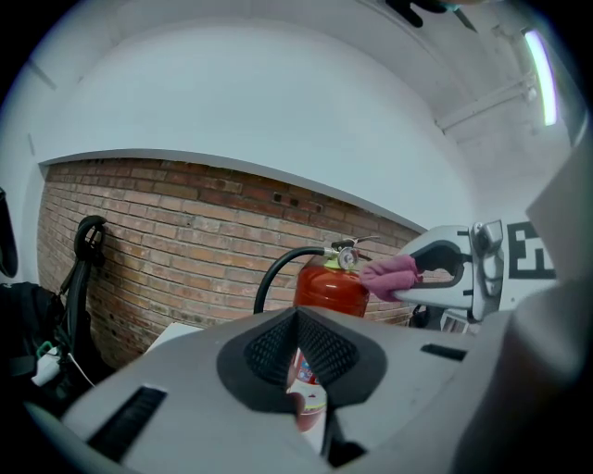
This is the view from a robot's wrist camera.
- Where in the image do you see the cloth, and how far from the camera (in cm)? (Use NOT_FOUND if it's out of view.)
- (388, 275), 14.2 cm
